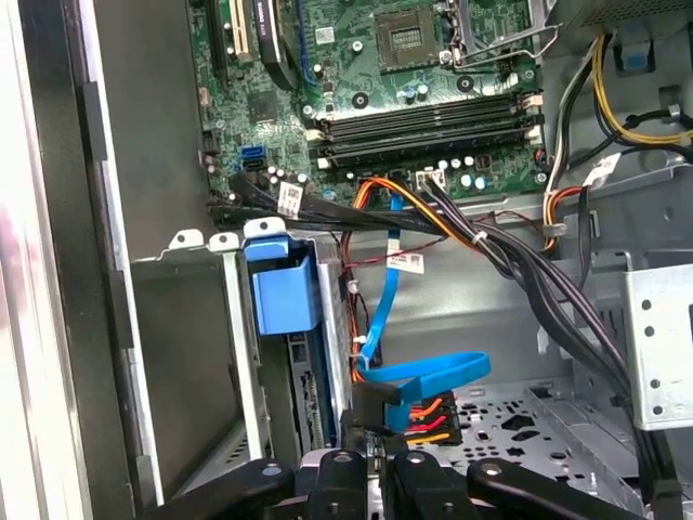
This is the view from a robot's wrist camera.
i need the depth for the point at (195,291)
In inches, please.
Around 11.2 inches
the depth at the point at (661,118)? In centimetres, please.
Around 29.8 centimetres
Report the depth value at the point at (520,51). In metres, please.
Around 0.284 metres
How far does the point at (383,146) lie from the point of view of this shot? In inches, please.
Around 11.8 inches
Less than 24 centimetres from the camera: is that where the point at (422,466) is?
Yes
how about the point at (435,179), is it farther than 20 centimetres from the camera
Yes
